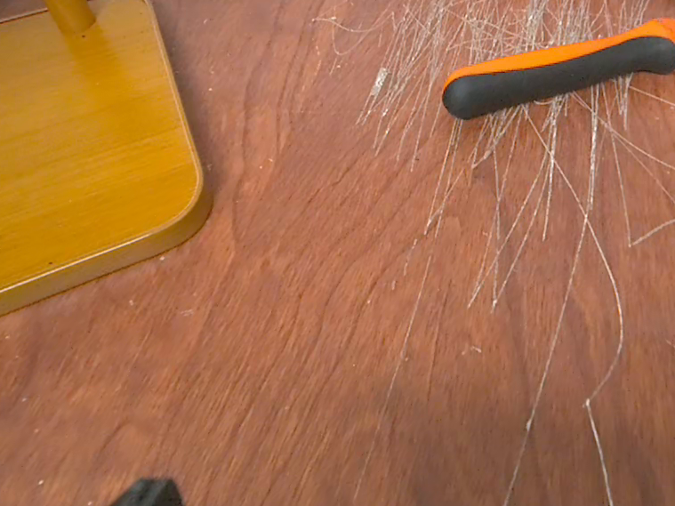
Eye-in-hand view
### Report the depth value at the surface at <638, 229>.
19.2 cm.

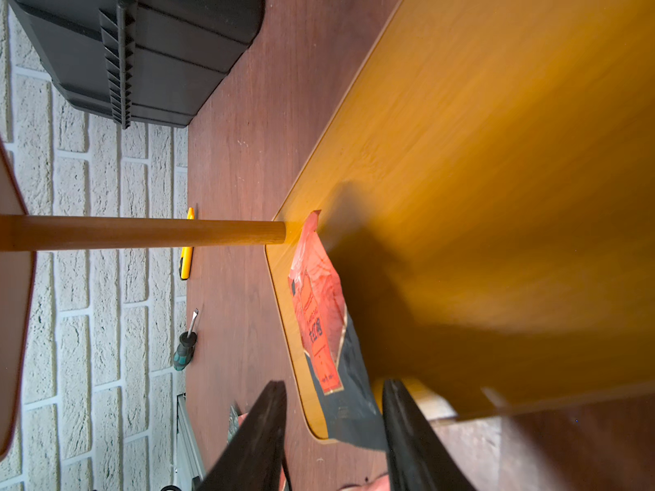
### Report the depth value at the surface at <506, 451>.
8.7 cm.

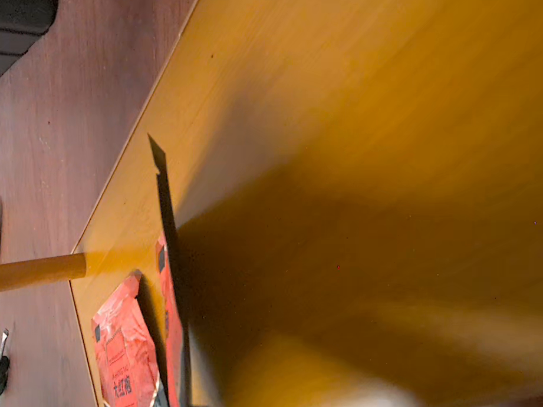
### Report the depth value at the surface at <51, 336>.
32.8 cm.

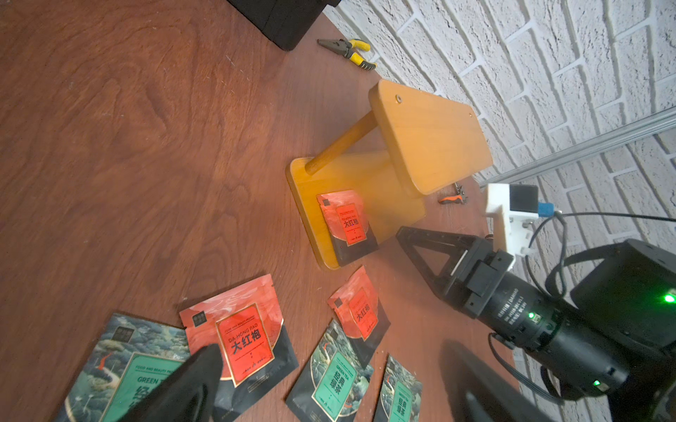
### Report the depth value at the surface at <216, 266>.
21.2 cm.

